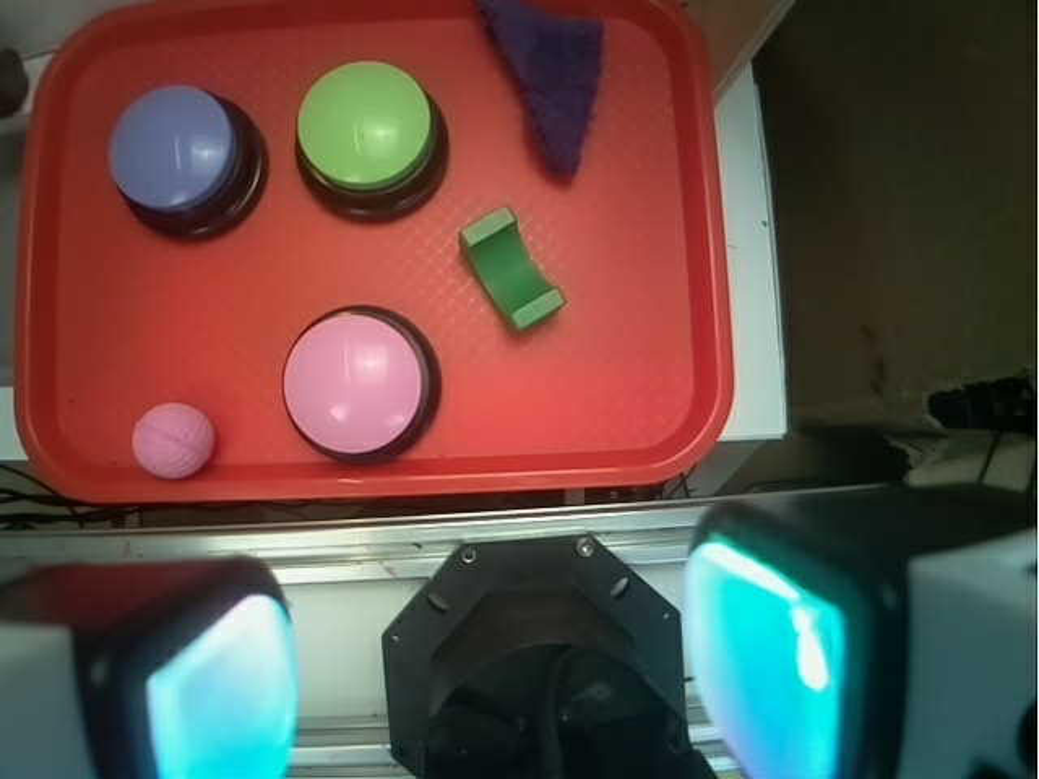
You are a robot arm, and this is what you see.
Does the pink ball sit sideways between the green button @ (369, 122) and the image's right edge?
No.
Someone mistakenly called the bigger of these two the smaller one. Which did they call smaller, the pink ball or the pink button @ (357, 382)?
The pink button.
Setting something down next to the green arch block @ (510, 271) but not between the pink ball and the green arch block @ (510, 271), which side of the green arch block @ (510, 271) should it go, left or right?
Right.
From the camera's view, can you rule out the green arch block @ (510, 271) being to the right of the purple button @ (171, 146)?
No.
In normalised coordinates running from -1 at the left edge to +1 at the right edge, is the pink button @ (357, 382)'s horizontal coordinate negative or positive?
Negative.
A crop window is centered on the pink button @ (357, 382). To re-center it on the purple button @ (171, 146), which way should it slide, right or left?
Left.
